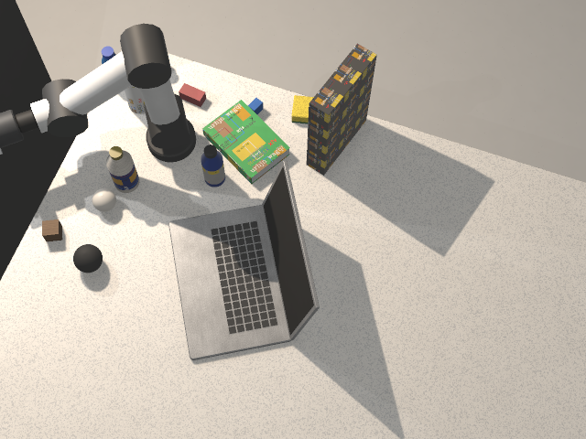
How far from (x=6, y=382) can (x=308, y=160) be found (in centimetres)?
86.5

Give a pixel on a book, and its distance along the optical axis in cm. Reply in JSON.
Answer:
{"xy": [246, 141], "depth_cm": 213.8}

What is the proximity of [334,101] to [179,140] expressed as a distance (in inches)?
16.36

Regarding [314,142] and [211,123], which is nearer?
[314,142]

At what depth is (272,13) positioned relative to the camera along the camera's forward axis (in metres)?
3.316

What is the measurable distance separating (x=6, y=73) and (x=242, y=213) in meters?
0.850

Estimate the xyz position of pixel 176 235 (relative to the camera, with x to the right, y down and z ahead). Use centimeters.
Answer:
(-27.7, 3.8, 205.9)

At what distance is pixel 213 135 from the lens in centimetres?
214.4

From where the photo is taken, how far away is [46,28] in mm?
3281

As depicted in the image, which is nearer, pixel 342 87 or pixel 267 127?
pixel 342 87

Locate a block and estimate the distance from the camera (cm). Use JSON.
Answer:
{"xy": [192, 95], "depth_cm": 219.5}

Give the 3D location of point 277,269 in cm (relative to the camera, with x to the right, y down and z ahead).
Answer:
(-3.5, 11.5, 200.7)

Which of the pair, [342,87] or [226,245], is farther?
[226,245]

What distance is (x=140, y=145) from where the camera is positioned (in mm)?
2170

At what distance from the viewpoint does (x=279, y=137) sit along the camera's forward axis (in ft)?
7.031

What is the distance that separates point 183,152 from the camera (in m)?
2.127

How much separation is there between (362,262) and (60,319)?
708mm

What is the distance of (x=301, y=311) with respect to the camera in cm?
186.3

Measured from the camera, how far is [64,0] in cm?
333.5
